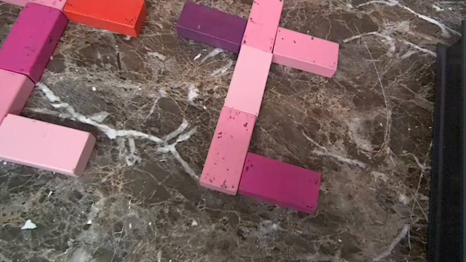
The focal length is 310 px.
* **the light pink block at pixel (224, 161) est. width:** 2.7 cm.
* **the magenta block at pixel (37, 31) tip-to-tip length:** 5.8 cm.
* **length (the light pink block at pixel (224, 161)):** 6.1 cm.
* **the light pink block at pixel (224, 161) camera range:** 23.3 cm.
